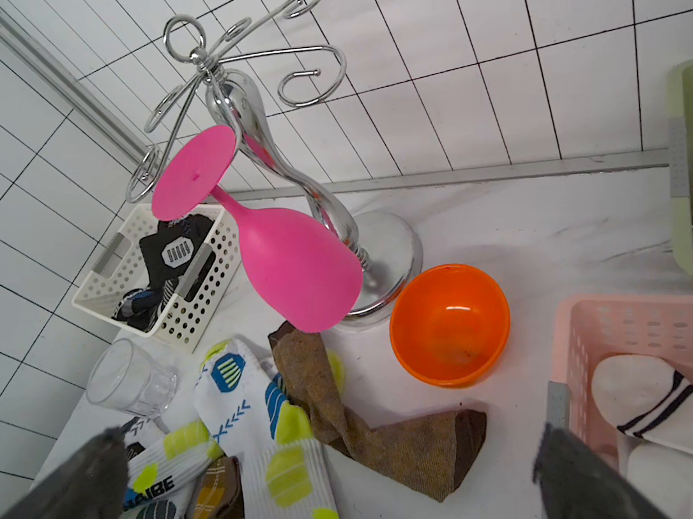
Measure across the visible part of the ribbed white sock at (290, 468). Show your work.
Actual size ≈ 8.7 cm
Opposite edges: (241, 486), (323, 457)
Size in pixels = √((323 − 241)² + (486 − 457)²) = 87 px
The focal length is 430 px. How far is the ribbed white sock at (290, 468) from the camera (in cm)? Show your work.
Distance from the camera = focal length × actual size / size in pixels = 430 × 8.7 / 87 = 43.0 cm
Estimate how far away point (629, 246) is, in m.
0.405
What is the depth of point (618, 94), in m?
0.434
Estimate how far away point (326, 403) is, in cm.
43.1
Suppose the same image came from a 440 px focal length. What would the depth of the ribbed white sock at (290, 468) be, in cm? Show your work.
Distance from the camera = focal length × actual size / size in pixels = 440 × 8.7 / 87 = 44.0 cm
